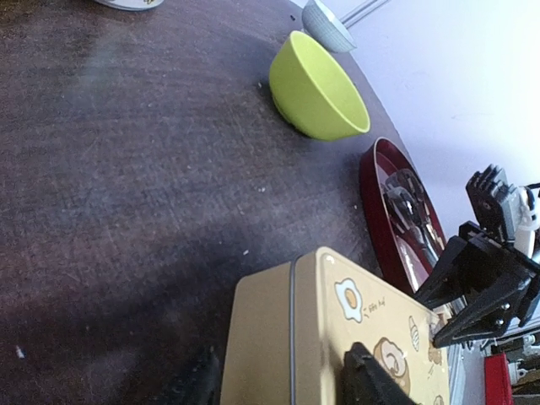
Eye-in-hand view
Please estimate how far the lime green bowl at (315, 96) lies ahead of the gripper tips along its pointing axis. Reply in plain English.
Close to 15.2 centimetres.
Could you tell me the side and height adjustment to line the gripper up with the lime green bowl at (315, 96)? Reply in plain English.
I'd say 2.6 centimetres right and 8.2 centimetres up.
